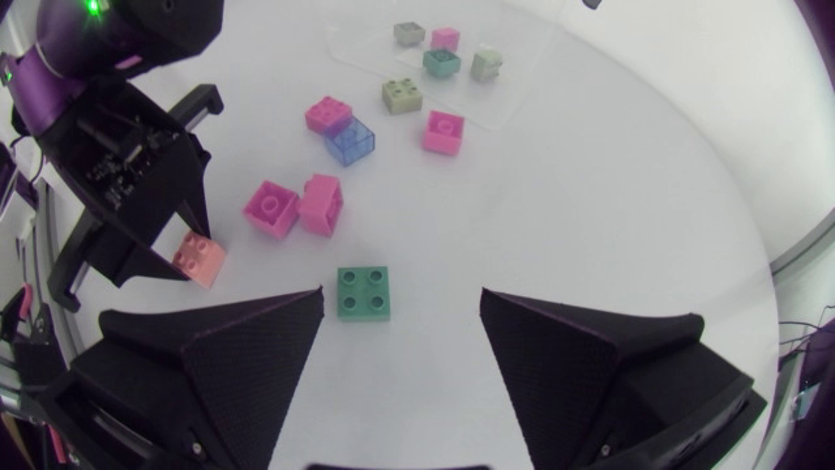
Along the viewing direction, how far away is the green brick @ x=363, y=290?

174 mm

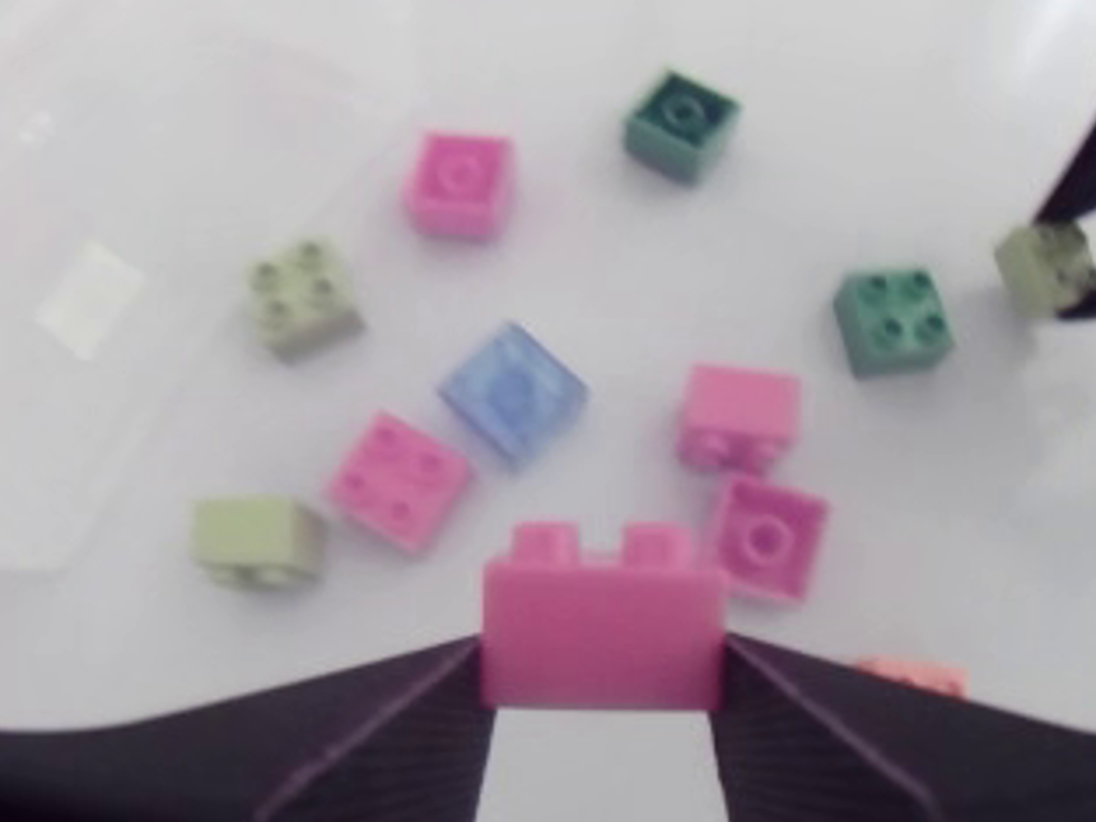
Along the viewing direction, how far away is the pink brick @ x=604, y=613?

98 mm

